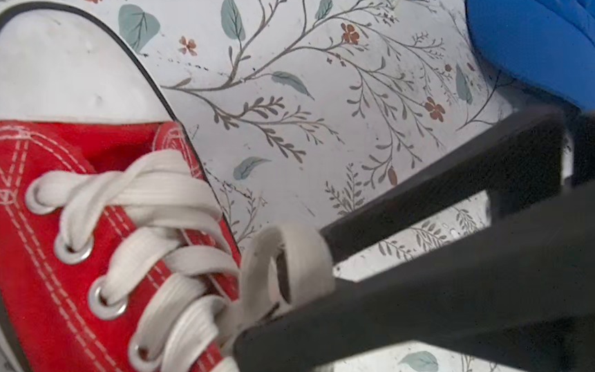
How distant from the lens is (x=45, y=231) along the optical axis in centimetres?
11.0

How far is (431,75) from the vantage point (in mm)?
346

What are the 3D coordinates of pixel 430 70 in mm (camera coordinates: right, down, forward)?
(86, -70, 348)

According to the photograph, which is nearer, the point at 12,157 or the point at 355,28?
the point at 12,157

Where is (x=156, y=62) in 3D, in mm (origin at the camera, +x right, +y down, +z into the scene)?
(-64, -50, 208)

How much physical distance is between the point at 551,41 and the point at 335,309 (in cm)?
41.8

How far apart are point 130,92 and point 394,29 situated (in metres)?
0.22

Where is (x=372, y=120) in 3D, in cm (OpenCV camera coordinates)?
(4.0, -3.3, 28.5)

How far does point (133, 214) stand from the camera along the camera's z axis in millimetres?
117

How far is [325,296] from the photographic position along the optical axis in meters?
0.09

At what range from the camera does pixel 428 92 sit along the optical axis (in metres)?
0.34

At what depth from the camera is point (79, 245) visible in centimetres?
10.7

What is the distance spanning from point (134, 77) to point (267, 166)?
0.07 meters

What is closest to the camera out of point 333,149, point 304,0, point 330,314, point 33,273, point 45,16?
point 330,314

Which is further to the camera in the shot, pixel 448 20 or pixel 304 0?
pixel 448 20

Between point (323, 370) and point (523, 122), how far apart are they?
0.07 meters

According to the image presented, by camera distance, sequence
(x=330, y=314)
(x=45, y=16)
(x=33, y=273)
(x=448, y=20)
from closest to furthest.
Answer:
(x=330, y=314) → (x=33, y=273) → (x=45, y=16) → (x=448, y=20)

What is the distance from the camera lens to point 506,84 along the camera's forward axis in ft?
1.33

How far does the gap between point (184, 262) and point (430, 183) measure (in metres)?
0.06

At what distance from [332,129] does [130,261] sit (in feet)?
0.56

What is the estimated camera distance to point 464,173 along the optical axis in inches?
4.72

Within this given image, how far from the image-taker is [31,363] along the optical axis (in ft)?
0.34

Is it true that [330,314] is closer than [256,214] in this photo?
Yes
